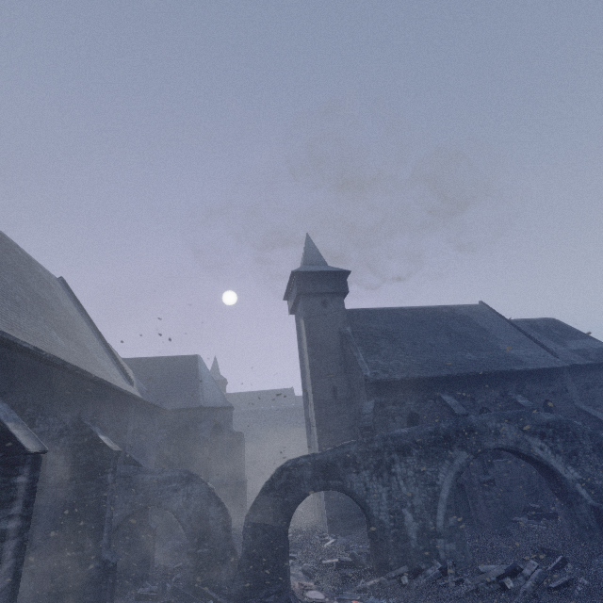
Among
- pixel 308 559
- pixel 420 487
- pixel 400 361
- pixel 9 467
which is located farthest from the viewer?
pixel 400 361

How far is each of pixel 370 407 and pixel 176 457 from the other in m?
14.5

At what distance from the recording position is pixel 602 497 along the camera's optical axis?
37.2 ft

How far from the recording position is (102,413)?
11.0 metres

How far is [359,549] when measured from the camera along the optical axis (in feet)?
41.8

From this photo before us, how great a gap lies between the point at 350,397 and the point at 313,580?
914cm

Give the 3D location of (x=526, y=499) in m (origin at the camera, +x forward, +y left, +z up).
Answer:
(15.19, -11.32, -9.99)

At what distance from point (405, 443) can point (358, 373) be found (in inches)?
231

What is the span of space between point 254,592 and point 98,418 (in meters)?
7.66

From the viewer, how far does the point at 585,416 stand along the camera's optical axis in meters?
17.3

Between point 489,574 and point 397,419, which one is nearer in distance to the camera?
point 489,574

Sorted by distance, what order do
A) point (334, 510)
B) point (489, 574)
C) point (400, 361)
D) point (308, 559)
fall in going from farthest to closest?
point (400, 361), point (334, 510), point (308, 559), point (489, 574)

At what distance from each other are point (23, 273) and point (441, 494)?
672 inches

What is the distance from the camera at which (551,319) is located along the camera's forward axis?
2516 centimetres

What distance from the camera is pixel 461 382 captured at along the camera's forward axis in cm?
1736

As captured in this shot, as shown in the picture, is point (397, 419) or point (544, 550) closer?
point (544, 550)

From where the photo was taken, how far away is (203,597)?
1005 cm

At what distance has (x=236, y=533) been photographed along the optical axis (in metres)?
16.3

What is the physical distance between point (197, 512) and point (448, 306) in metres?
21.9

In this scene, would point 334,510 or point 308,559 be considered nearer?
point 308,559

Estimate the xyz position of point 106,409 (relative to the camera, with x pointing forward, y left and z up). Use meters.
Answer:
(11.34, 7.32, -4.06)

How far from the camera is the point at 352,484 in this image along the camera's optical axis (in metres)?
10.8

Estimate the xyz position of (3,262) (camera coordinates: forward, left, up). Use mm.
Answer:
(9711, 9605, 1259)
